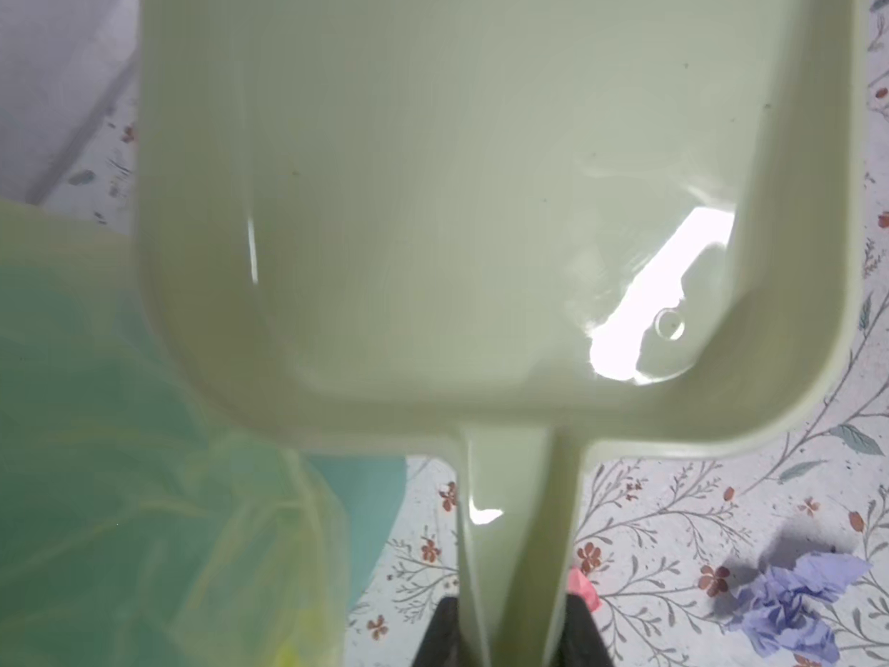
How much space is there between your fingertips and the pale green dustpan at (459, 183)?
8.2 centimeters
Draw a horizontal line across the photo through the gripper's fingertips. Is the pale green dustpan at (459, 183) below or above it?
above
